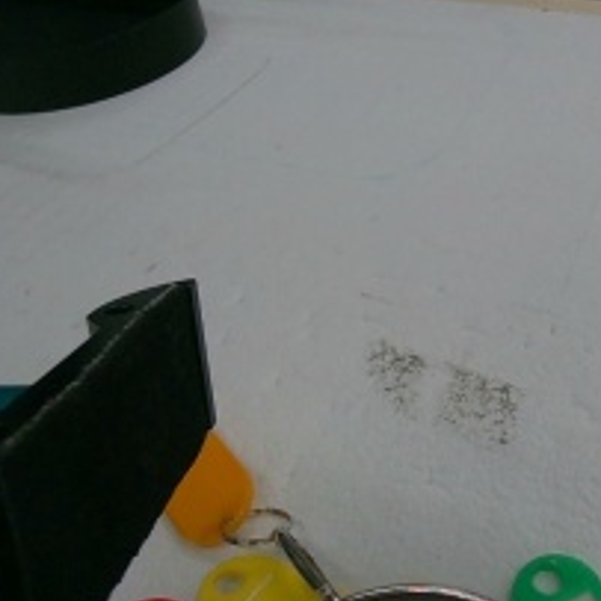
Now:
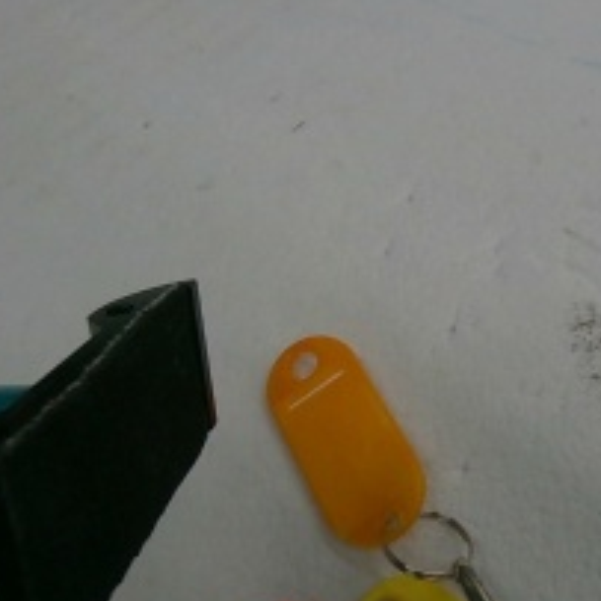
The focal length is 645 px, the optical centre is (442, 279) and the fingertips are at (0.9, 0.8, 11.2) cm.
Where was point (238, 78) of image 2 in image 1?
[101, 244]
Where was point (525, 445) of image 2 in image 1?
[336, 446]
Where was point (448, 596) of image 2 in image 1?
[275, 562]
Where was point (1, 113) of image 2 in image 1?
out of view
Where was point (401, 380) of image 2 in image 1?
[238, 425]
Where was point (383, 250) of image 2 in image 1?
[221, 339]
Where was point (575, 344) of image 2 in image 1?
[372, 370]
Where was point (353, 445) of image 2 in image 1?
[197, 473]
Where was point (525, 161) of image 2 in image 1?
[329, 254]
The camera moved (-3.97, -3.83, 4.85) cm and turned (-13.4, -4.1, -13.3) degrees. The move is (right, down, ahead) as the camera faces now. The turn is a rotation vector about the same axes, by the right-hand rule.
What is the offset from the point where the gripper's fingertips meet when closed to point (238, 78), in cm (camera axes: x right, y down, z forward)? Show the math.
In image 1: (101, 244)
Lens distortion: small
Corrected for the turn = (101, 244) rotated by (13.4, 4.1, 13.3) degrees = (176, 18)
Shift in x = 176 − 238 = -62 px
Pixels from centre = 176 − 442 = -266 px
Depth = (focal length × move right − pixels from centre × move ahead) / shift = (645 × (-3.97) − (-266) × 4.85) / (-62) = (-2560.65 − (-1290.1)) / (-62) = -1270.55 / (-62) = 20.5 cm
Right of the camera = (x − centre x) × depth / focal length = (238 − 442) × 20.5 / 645 = -6.5 cm
Down from the camera = (y − centre y) × depth / focal length = (78 − 279) × 20.5 / 645 = -6.4 cm
Offset = (right, down, depth) − fingertips = (-6.5, -6.4, 20.5) − (0.9, 0.8, 11.2) = (-7.4, -7.2, 9.3) cm
Between the fingers? no
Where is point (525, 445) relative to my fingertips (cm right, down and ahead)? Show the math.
In image 1: (336, 446)
Lens distortion: small
Corrected for the turn = (336, 446) rotated by (13.4, 4.1, 13.3) degrees = (368, 270)
Shift in y = 270 − 445 = -175 px
Pixels from centre = 270 − 279 = -9 px
Depth = (focal length × move down − pixels from centre × move ahead) / shift = (645 × (-3.83) − (-9) × 4.85) / (-175) = (-2470.35 − (-43.65)) / (-175) = -2426.7 / (-175) = 13.9 cm
Right of the camera = (x − centre x) × depth / focal length = (525 − 442) × 13.9 / 645 = 1.8 cm
Down from the camera = (y − centre y) × depth / focal length = (445 − 279) × 13.9 / 645 = 3.6 cm
Offset = (right, down, depth) − fingertips = (1.8, 3.6, 13.9) − (0.9, 0.8, 11.2) = (0.9, 2.8, 2.7) cm
Between the fingers? no
